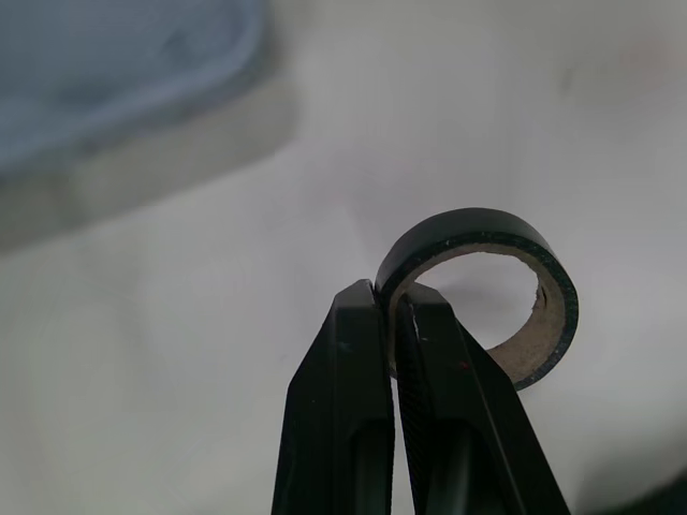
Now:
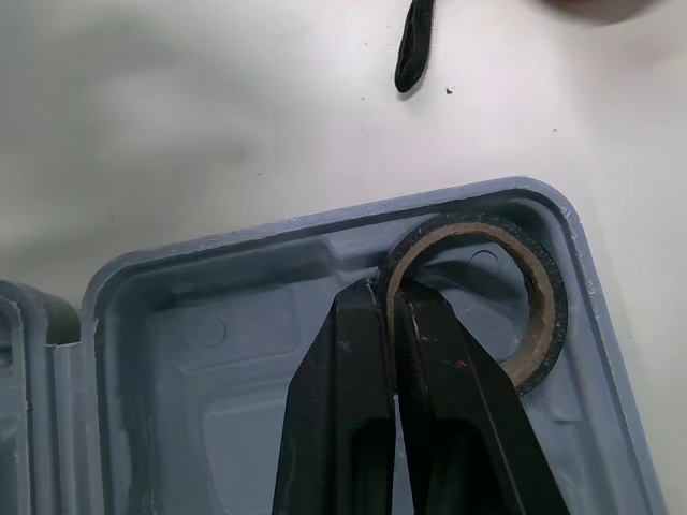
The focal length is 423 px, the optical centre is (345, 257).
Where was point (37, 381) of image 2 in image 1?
out of view
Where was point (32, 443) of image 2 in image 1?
out of view
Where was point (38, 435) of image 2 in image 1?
out of view
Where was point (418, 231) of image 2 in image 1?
moved
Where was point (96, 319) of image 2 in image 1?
out of view
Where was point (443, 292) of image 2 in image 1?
on the gripper
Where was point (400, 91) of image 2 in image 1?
out of view
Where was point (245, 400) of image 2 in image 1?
out of view
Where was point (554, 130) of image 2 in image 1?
out of view
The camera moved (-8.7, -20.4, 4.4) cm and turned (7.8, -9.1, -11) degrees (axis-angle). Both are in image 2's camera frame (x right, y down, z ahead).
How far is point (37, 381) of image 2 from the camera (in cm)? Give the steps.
Same point in image 1: out of view, so can't triangulate
Depth ≈ 9.7 cm
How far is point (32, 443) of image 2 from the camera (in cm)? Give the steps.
Same point in image 1: out of view, so can't triangulate
Depth ≈ 9.4 cm
